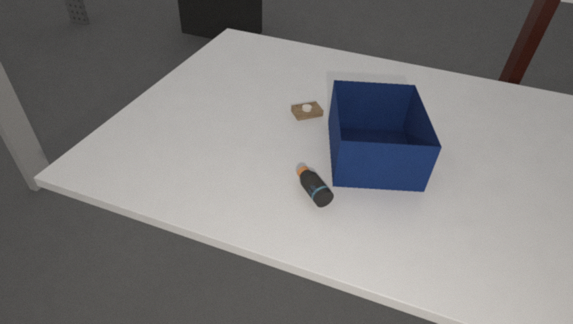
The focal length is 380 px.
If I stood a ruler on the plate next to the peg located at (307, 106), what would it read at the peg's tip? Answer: Approx. 1.0 cm.
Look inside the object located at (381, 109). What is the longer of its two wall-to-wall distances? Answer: Approx. 26.2 cm.
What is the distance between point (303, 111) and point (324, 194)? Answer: Approx. 35.6 cm.
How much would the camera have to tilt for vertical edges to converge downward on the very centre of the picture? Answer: Approx. 49°.
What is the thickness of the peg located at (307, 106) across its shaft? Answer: Approx. 2.7 cm.
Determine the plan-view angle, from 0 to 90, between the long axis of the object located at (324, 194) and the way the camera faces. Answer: Approx. 29°.
